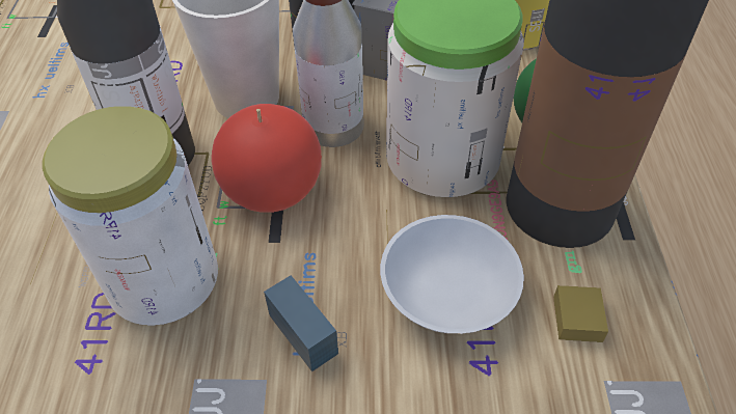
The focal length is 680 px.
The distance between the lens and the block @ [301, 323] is 0.405 meters.
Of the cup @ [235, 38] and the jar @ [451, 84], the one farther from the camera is the cup.
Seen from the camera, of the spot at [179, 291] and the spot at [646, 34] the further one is the spot at [179, 291].
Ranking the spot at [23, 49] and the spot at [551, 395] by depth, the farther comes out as the spot at [23, 49].
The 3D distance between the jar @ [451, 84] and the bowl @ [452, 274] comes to 0.126 meters.
